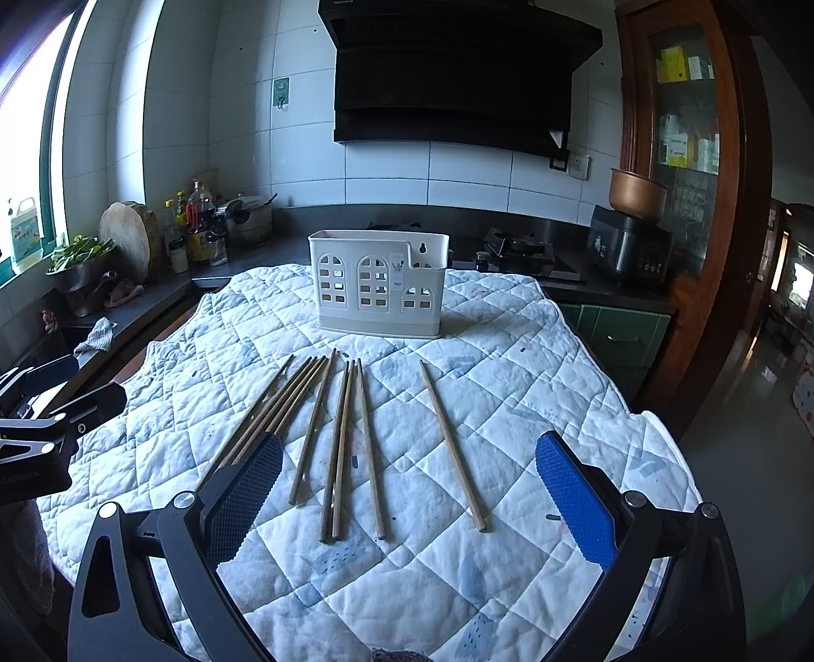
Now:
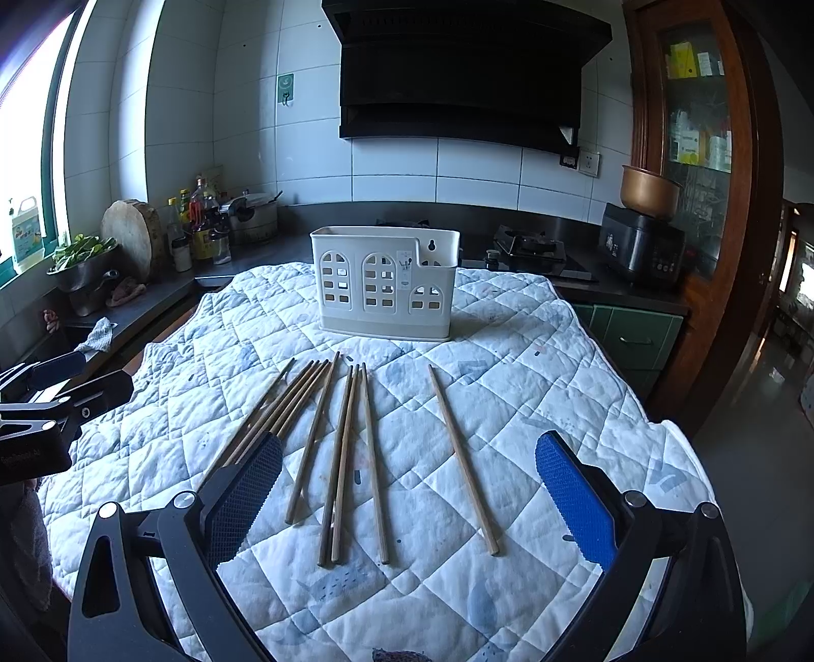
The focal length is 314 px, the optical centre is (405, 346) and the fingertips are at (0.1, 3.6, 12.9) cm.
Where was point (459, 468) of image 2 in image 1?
[448, 454]
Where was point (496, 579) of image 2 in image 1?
[485, 553]
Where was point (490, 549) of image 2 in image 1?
[478, 526]
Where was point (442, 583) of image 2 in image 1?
[435, 556]
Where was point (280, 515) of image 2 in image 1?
[284, 497]
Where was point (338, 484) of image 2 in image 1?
[337, 468]
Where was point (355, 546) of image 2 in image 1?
[354, 523]
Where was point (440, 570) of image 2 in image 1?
[433, 544]
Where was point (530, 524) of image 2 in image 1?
[515, 504]
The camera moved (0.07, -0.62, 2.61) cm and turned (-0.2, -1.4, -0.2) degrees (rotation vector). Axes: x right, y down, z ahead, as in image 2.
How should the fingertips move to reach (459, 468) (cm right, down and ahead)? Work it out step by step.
In image 1: (448, 454)
Lens distortion: too large to triangulate
Estimated depth: about 25.7 cm
Right of the camera: about 4.7 cm
Down from the camera: about 10.6 cm
Offset = (right, down, depth) - fingertips = (4.7, 10.6, 25.7) - (0.1, 3.6, 12.9) = (4.6, 7.0, 12.8) cm
Between the fingers? no
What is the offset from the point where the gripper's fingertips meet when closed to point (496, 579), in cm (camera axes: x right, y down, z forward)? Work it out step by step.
In image 1: (485, 553)
Lens distortion: too large to triangulate
Estimated depth: about 16.8 cm
Right of the camera: about 6.4 cm
Down from the camera: about 16.2 cm
Offset = (right, down, depth) - fingertips = (6.4, 16.2, 16.8) - (0.1, 3.6, 12.9) = (6.3, 12.6, 3.9) cm
Between the fingers? no
